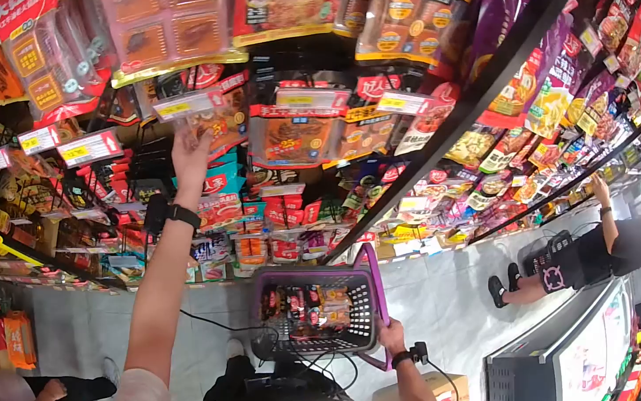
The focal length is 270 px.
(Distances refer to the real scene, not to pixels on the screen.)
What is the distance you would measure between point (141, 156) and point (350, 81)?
1.806 feet

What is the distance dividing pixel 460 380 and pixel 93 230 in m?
1.826

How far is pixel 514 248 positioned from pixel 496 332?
2.847 feet

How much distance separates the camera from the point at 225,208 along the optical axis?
730 mm

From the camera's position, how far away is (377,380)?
141.5cm

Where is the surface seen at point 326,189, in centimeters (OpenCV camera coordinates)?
(2.0, -4.2, 99.2)

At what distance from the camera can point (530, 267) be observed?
1.841m

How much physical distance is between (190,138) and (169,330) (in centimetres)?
35.2

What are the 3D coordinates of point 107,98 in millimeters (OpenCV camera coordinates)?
(-516, -259, 477)

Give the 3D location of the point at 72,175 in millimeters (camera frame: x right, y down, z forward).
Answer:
(-676, -75, 508)

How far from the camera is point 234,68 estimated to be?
43.4 cm

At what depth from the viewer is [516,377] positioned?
113.7cm

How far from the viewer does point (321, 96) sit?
364 mm

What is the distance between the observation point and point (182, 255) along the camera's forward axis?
0.394 metres

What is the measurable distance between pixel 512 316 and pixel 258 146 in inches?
91.40

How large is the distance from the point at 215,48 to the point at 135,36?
0.115 metres

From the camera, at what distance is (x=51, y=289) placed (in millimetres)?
996

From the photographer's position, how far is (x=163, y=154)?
0.602 m
